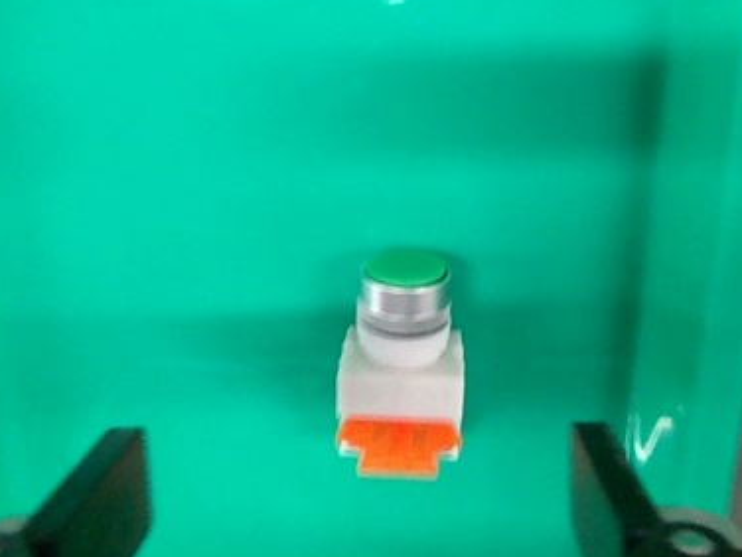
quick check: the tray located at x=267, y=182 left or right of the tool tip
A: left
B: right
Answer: A
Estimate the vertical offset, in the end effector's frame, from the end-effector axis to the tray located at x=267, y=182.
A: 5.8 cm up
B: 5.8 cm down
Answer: A
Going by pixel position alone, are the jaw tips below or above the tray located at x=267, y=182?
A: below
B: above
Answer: A
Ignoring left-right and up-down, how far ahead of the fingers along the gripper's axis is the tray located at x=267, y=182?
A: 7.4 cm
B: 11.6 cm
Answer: A
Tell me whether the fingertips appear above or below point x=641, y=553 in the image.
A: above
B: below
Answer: A
